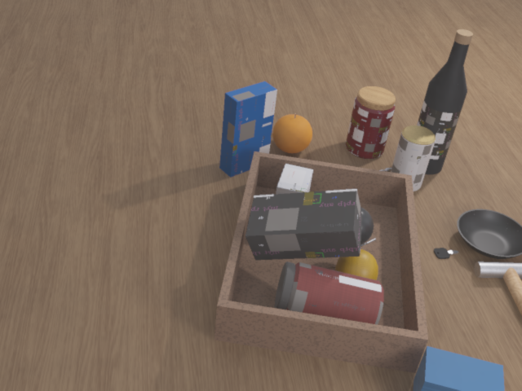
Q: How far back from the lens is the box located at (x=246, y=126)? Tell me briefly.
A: Somewhere near 4.1 feet.
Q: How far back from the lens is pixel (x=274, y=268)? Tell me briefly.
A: Somewhere near 3.6 feet.
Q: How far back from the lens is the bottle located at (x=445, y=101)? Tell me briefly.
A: Somewhere near 4.2 feet.
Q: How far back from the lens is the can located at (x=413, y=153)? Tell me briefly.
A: Somewhere near 4.1 feet.
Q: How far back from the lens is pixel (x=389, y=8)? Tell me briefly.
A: Somewhere near 6.9 feet.
